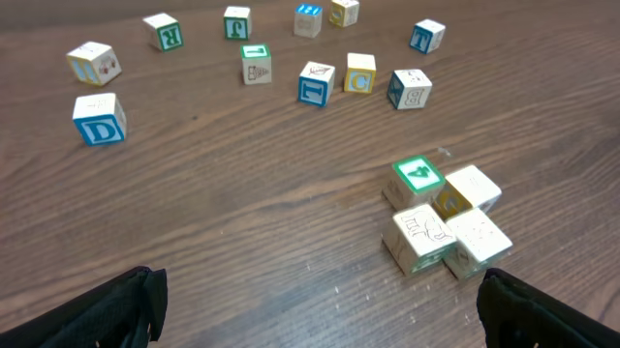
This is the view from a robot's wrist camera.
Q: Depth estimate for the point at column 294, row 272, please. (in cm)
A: 20.4 cm.
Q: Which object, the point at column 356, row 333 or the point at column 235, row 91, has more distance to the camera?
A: The point at column 235, row 91.
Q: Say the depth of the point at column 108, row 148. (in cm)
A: 26.6 cm.
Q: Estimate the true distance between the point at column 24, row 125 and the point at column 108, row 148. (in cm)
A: 8.7 cm.
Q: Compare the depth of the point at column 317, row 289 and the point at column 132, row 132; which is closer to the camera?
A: The point at column 317, row 289.
